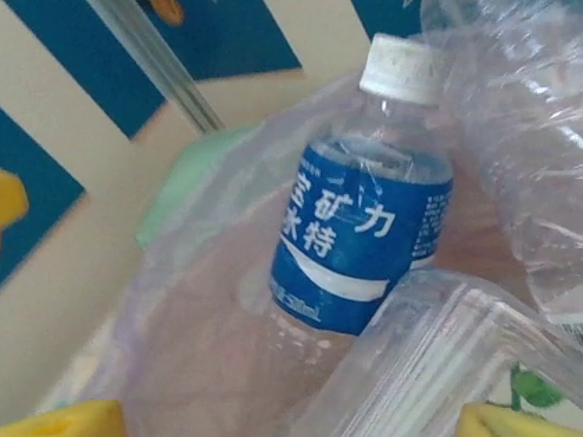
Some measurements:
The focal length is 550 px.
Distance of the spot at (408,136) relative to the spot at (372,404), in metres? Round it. About 0.11 metres.
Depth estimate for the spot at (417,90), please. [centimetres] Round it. I'd estimate 20 centimetres.
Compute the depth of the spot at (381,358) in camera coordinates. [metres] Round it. Looks like 0.12 metres.
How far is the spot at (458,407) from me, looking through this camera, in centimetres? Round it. 11 centimetres or so.
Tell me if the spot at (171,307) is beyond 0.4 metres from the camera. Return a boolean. False
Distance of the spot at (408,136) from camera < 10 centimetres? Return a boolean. False
